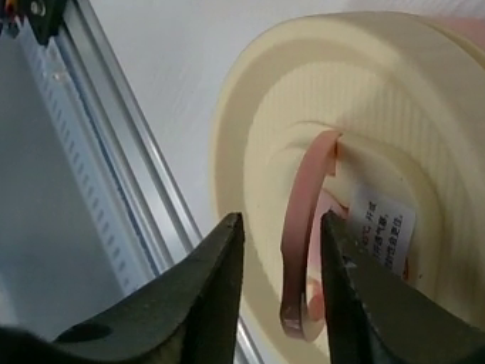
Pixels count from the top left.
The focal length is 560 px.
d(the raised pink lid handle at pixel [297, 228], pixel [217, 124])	0.071 m
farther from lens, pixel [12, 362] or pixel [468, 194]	pixel [468, 194]
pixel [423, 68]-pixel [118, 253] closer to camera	pixel [423, 68]
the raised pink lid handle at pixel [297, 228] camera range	0.127 m
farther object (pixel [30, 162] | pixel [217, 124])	pixel [30, 162]
